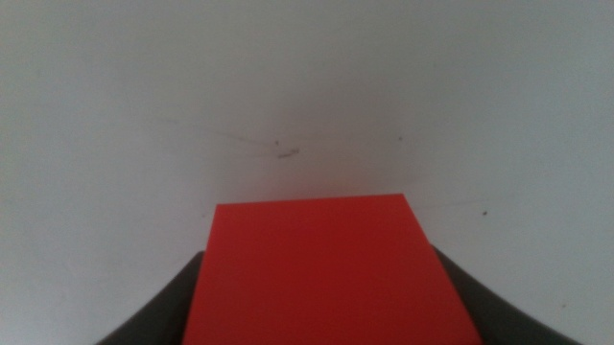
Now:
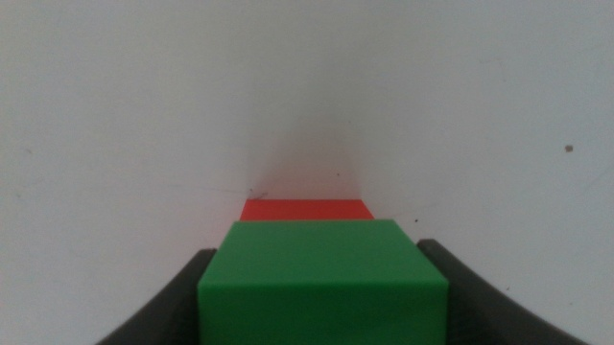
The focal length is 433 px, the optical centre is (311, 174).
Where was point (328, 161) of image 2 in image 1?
[391, 119]
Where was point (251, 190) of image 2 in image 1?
[277, 143]
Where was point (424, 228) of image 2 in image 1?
[493, 224]
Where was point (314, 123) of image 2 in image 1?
[384, 60]
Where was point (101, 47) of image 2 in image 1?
out of view
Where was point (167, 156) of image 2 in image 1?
[161, 76]
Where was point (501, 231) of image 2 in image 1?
[580, 238]
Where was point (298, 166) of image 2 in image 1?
[350, 119]
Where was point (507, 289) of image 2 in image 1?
[566, 306]
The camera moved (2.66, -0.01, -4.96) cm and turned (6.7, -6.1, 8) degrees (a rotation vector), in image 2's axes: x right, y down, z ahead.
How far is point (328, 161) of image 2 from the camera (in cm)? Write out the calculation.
In image 1: (391, 119)
Lens distortion: small
Without the rotation = (391, 119) rotated by (-6.7, 6.1, -8) degrees = (434, 155)
Disparity in x = 434 − 328 = 106 px
Pixels from centre = 434 − 311 = 123 px
Depth = (focal length × move right − pixels from centre × move ahead) ÷ disparity = (433 × 2.66 − 123 × (-4.96)) ÷ 106 = (1151.78 − (-610.08)) ÷ 106 = 1761.86 ÷ 106 = 16.6 cm
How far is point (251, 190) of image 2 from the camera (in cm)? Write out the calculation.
In image 1: (277, 143)
Lens distortion: small
Without the rotation = (277, 143) rotated by (-6.7, 6.1, -8) degrees = (323, 195)
Disparity in x = 323 − 251 = 72 px
Pixels from centre = 323 − 311 = 12 px
Depth = (focal length × move right − pixels from centre × move ahead) ÷ disparity = (433 × 2.66 − 12 × (-4.96)) ÷ 72 = (1151.78 − (-59.52)) ÷ 72 = 1211.3 ÷ 72 = 16.8 cm
